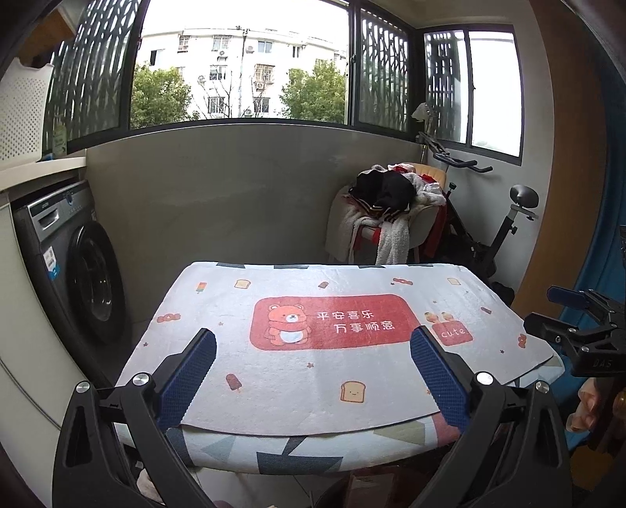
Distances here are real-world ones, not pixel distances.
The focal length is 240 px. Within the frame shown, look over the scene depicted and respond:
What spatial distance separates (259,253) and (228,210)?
321 millimetres

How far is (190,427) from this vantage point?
26.6cm

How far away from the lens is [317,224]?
1506mm

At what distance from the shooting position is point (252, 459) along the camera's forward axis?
240mm

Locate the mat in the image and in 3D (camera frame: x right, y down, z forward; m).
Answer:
[297,364], at (-0.024, 0.189, 0.408)

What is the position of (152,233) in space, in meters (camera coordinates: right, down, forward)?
(-0.780, -0.132, 0.996)

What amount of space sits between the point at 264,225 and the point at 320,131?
63.1 centimetres

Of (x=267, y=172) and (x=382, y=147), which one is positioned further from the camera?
(x=382, y=147)

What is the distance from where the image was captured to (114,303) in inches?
30.12

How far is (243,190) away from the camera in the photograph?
117.9 cm

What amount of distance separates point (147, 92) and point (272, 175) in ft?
2.896

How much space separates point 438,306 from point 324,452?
0.466 metres

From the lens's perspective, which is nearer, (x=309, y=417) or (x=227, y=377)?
(x=309, y=417)

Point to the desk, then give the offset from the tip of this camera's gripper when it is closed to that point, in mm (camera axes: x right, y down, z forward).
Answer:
(313, 395), offset (4, 185, 217)

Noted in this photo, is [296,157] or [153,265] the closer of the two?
[153,265]

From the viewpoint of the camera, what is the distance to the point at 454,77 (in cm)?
139.2

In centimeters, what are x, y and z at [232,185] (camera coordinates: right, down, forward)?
(-40.0, -37.7, 113.3)

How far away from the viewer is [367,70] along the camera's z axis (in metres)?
1.435

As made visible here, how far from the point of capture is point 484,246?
122.5 centimetres
